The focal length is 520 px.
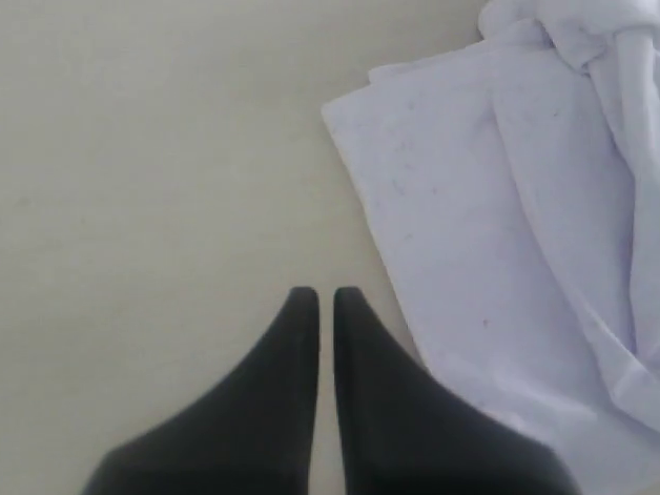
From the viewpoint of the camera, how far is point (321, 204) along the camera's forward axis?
296 millimetres

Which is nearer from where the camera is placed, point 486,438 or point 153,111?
point 486,438

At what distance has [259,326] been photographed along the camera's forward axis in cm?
28.1

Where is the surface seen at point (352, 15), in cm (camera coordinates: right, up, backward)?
(1.3, 13.6, -29.9)

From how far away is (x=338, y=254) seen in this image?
293mm

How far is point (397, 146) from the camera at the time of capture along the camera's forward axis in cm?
29.2

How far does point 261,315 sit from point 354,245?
65mm

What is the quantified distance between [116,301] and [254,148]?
0.11 metres

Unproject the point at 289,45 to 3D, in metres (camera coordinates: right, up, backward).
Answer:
(-0.024, 0.118, -0.298)

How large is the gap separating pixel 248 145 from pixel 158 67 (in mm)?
67

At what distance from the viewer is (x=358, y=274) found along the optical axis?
11.46 inches

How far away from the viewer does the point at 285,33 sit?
298 mm

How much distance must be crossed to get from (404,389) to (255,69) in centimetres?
25.7

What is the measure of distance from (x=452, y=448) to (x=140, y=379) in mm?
236

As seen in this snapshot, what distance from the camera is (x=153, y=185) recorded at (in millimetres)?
281

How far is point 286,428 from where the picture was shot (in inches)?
2.68

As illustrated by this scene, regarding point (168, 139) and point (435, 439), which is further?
point (168, 139)

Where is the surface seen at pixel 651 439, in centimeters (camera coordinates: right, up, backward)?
(15.6, -9.3, -25.7)

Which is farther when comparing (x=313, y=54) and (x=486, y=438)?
(x=313, y=54)

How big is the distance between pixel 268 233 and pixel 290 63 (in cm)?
10.0

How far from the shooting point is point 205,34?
0.30m
